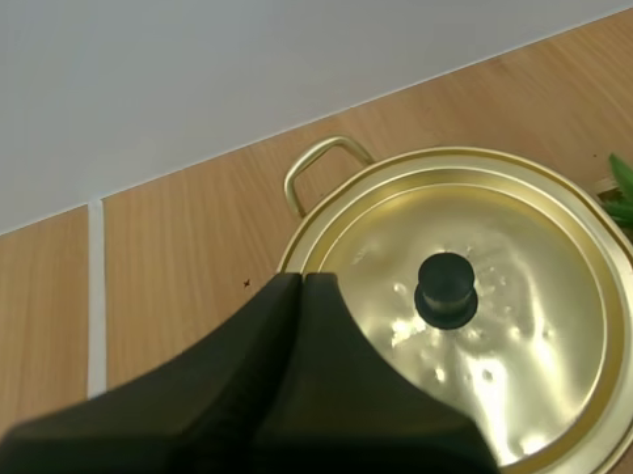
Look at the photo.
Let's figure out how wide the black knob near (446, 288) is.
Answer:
about 2.7 cm
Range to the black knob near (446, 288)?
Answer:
about 22.0 cm
